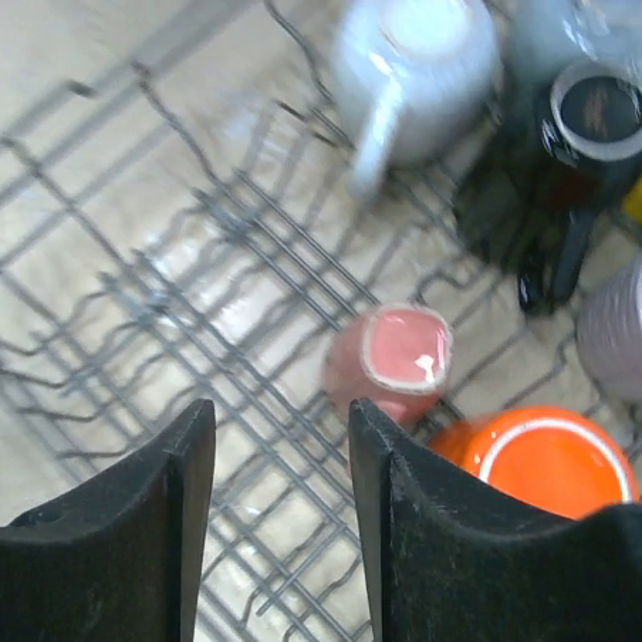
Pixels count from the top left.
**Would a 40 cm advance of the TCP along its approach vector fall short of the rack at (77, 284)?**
No.

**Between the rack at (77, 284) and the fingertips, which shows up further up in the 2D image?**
The rack at (77, 284).

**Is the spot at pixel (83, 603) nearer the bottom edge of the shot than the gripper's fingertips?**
Yes.

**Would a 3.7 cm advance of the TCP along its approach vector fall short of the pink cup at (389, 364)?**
Yes.

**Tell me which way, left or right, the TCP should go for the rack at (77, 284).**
left

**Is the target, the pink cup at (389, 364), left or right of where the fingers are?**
right

